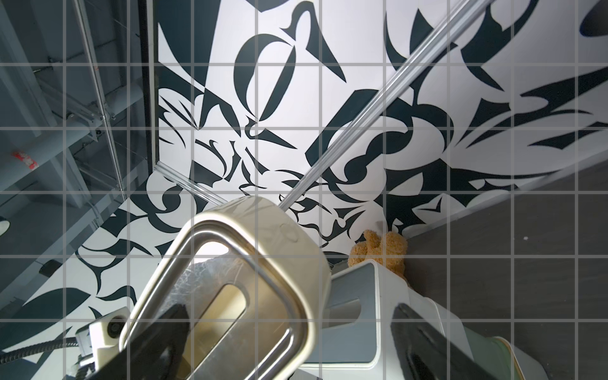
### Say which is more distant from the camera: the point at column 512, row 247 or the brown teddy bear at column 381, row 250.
brown teddy bear at column 381, row 250

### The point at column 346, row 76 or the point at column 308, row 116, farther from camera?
point at column 308, row 116

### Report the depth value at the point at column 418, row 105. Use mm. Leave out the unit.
485

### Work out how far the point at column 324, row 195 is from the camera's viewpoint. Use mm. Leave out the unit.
779

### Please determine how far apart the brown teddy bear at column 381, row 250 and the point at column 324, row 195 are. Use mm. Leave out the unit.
257

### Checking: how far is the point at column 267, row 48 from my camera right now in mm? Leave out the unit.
490

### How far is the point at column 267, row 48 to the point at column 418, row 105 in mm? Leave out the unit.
367

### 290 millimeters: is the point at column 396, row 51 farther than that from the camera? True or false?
True

